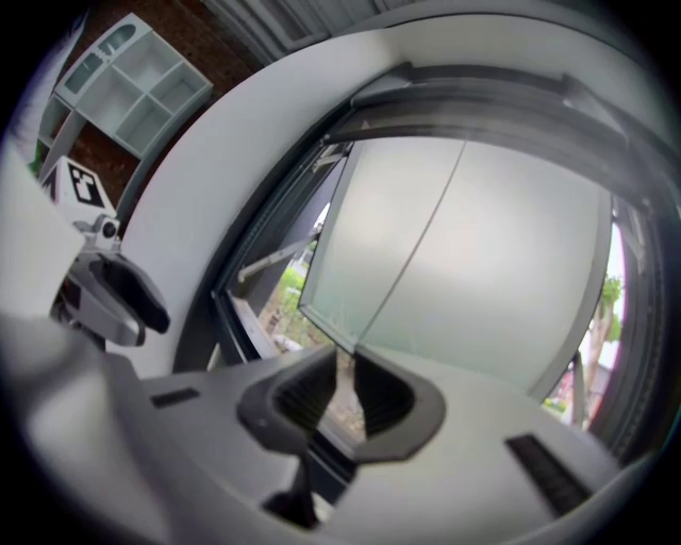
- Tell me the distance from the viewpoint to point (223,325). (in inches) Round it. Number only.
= 12
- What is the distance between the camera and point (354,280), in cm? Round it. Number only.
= 52
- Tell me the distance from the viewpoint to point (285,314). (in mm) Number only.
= 2086
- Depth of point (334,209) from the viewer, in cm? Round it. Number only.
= 56
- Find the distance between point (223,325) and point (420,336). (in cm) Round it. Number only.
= 48
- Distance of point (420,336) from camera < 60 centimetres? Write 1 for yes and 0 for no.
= 1
